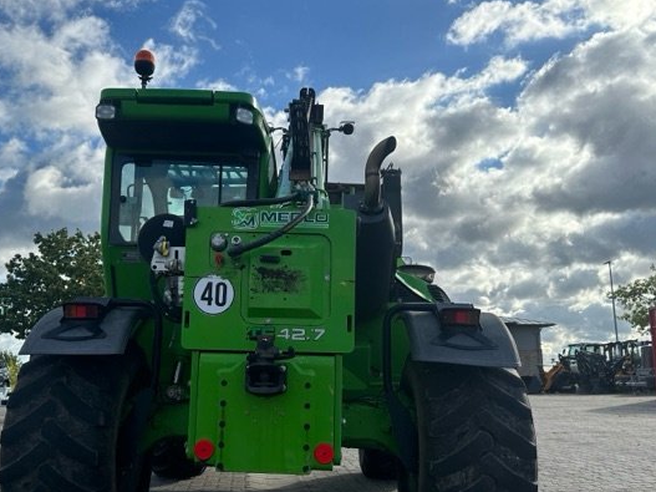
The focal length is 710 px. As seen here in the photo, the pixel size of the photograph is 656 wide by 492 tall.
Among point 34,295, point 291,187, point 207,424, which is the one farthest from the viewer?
point 34,295

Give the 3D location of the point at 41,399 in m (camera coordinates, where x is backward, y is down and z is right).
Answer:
(-4.19, 0.93, -1.74)

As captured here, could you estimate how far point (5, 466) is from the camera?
403cm

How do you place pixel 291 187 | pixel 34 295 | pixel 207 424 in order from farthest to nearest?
pixel 34 295
pixel 291 187
pixel 207 424

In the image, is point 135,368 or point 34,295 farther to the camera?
point 34,295

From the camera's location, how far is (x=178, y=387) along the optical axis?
4.74 meters

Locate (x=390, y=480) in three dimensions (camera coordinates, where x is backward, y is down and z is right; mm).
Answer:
(-7851, 2610, 694)

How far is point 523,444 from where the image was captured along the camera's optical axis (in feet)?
13.8

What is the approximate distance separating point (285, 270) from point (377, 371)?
1.45 meters

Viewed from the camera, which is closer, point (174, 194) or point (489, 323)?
point (489, 323)

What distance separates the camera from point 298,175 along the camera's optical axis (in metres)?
5.14

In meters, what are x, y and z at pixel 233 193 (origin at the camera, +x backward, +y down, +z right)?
(-6.11, -0.45, -0.81)

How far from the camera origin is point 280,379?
3.97 m

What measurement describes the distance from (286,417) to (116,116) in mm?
2879

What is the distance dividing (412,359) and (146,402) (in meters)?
1.74

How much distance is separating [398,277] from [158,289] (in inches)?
88.6

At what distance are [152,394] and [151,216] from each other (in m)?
1.89

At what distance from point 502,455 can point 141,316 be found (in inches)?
95.4

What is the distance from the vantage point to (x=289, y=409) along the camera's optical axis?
13.1 feet

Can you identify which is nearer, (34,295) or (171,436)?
(171,436)

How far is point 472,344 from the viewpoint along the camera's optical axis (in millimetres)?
4324

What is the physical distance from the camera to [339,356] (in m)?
4.20

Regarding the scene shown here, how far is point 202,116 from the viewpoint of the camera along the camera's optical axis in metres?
5.61
